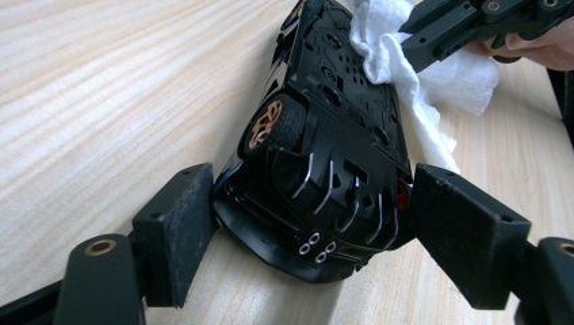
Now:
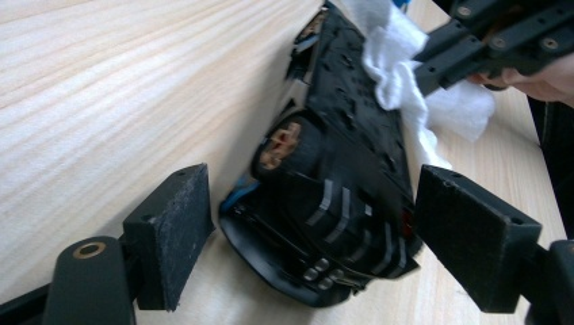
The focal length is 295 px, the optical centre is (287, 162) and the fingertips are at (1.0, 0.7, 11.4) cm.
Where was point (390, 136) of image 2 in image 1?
[383, 111]
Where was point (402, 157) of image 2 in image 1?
[398, 132]
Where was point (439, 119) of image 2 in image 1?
[441, 95]
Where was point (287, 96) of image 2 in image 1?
[272, 79]
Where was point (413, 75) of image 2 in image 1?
[400, 46]
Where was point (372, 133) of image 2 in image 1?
[362, 108]
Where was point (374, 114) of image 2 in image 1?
[364, 90]
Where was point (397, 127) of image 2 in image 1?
[392, 103]
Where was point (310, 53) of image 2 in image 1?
[294, 35]
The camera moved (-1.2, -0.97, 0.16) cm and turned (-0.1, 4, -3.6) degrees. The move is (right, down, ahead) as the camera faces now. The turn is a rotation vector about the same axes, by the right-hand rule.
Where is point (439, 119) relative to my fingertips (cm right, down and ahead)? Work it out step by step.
Match in image 1: (441, 95)
Lens distortion: small
Without the rotation = (441, 95) rotated by (0.1, -4, 3.6) degrees = (419, 106)
Disparity in x = 419 - 439 = -20 px
Pixels from centre = 419 - 287 = 132 px
Depth = (focal length * move right - pixels from centre * move ahead) / disparity = (295 * (-1.2) - 132 * 0.16) / (-20) = (-354 - 21.12) / (-20) = -375.12 / (-20) = 18.8 cm
Right of the camera = (x - centre x) * depth / focal length = (439 - 287) * 18.8 / 295 = 9.7 cm
Down from the camera = (y - centre y) * depth / focal length = (119 - 162) * 18.8 / 295 = -2.7 cm
Offset = (right, down, depth) - fingertips = (9.7, -2.7, 18.8) - (1.0, 0.7, 11.4) = (8.7, -3.4, 7.4) cm
Between the fingers? no
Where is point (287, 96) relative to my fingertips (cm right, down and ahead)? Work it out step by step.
Match in image 1: (272, 79)
Lens distortion: small
Without the rotation = (272, 79) rotated by (0.1, -4, 3.6) degrees = (257, 77)
Disparity in x = 257 - 287 = -30 px
Pixels from centre = 257 - 287 = -30 px
Depth = (focal length * move right - pixels from centre * move ahead) / disparity = (295 * (-1.2) - (-30) * 0.16) / (-30) = (-354 - (-4.8)) / (-30) = -349.2 / (-30) = 11.6 cm
Right of the camera = (x - centre x) * depth / focal length = (287 - 287) * 11.6 / 295 = 0.0 cm
Down from the camera = (y - centre y) * depth / focal length = (96 - 162) * 11.6 / 295 = -2.6 cm
Offset = (right, down, depth) - fingertips = (0.0, -2.6, 11.6) - (1.0, 0.7, 11.4) = (-1.0, -3.3, 0.2) cm
Between the fingers? no
